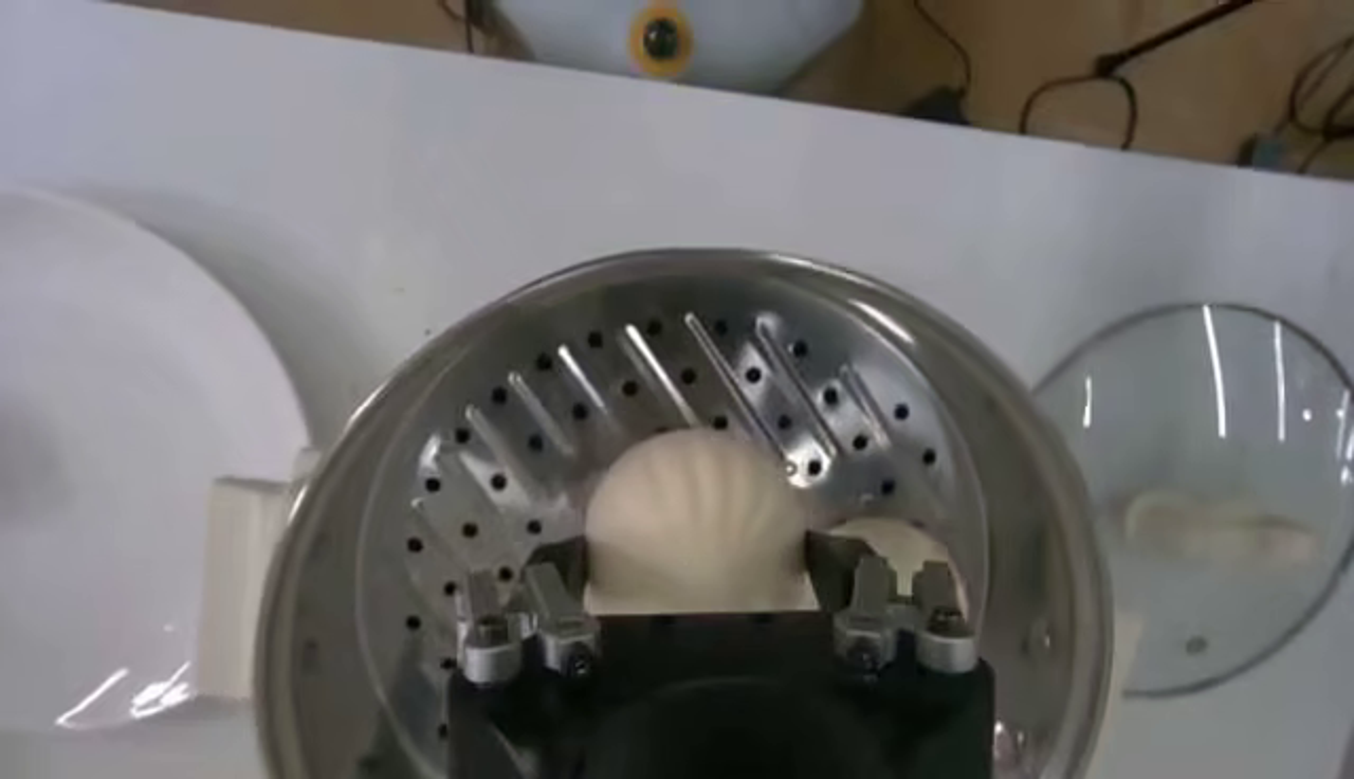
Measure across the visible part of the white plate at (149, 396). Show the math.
True size ≈ 28.8 cm
Edge pixels: (154, 236), (154, 714)
Size in the image = 714 − 236 = 478 px
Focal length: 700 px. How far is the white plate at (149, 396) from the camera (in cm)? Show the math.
Distance from the camera = focal length × true size ÷ size in the image = 700 × 28.8 ÷ 478 = 42.2 cm
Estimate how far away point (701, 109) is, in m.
0.42
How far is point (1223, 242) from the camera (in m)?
0.47
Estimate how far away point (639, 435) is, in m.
0.30
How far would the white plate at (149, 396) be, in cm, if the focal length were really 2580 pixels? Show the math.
Distance from the camera = focal length × true size ÷ size in the image = 2580 × 28.8 ÷ 478 = 155.4 cm
